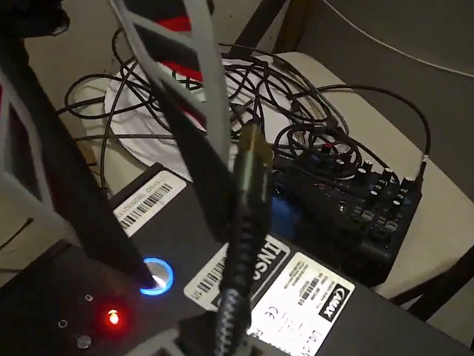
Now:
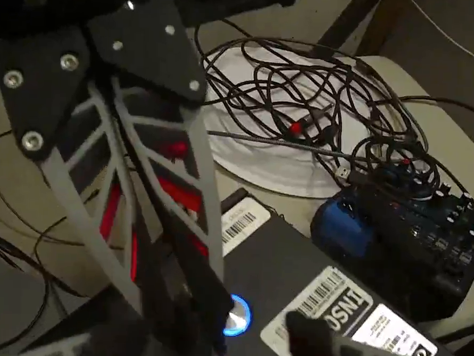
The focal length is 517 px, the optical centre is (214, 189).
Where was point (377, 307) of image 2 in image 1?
[296, 255]
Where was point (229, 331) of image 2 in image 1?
[152, 291]
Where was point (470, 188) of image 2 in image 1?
[391, 164]
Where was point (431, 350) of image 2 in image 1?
[349, 289]
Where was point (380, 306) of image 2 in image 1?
[300, 255]
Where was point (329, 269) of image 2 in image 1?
hidden
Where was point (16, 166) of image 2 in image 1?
out of view
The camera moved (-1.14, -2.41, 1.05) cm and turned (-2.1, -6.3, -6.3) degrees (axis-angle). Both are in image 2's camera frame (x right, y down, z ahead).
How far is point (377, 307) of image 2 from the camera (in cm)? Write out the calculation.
Match in image 1: (296, 255)
Lens distortion: small
Without the rotation = (296, 255) rotated by (2.1, 6.3, 6.3) degrees = (348, 249)
Parallax in y = 249 - 307 = -58 px
Pixels from centre = 249 - 189 = 60 px
Depth = (focal length · move down - pixels from centre · move ahead) / parallax = (517 · (-2.41) - 60 · 1.05) / (-58) = (-1245.97 - 63) / (-58) = -1308.97 / (-58) = 22.6 cm
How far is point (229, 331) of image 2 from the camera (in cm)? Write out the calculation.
Match in image 1: (152, 291)
Lens distortion: small
Without the rotation = (152, 291) rotated by (2.1, 6.3, 6.3) degrees = (200, 267)
Parallax in y = 267 - 331 = -64 px
Pixels from centre = 267 - 189 = 78 px
Depth = (focal length · move down - pixels from centre · move ahead) / parallax = (517 · (-2.41) - 78 · 1.05) / (-64) = (-1245.97 - 81.9) / (-64) = -1327.87 / (-64) = 20.7 cm
